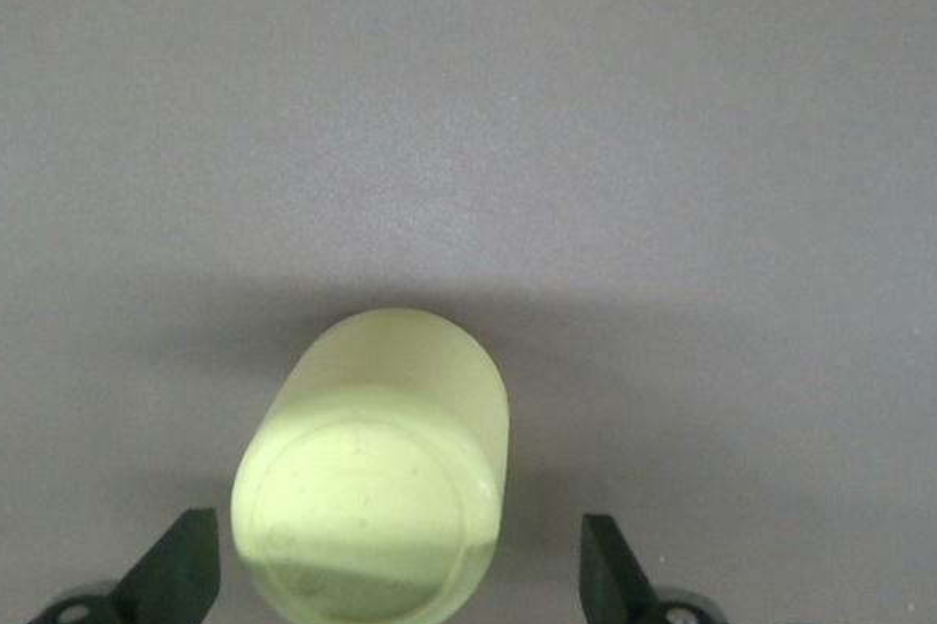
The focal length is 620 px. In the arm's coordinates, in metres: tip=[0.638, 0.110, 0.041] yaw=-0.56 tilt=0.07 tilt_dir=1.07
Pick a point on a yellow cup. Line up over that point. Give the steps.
Yellow cup: pixel (369, 484)
Spot straight below the gripper: (405, 528)
Gap right in the picture ≈ -0.005 m
Gap up in the picture ≈ 0.025 m
Picture right, in the arm's axes = (cos(yaw), sin(yaw)) = (cos(-0.56), sin(-0.56)) = (0.847, -0.531)
Picture up, in the arm's axes = (-sin(yaw), cos(yaw)) = (0.531, 0.847)
Move = gap right × picture right + gap up × picture up = -0.005 × (0.847, -0.531) + 0.025 × (0.531, 0.847) = (0.009, 0.024) m
Goal = tip + move = (0.638, 0.110) + (0.009, 0.024) = (0.647, 0.134) m
Distance to move = √(0.009² + 0.024²) = 0.026 m
Lined up before moving (within 0.02 m)? 0.026 ≥ 0.02, so no
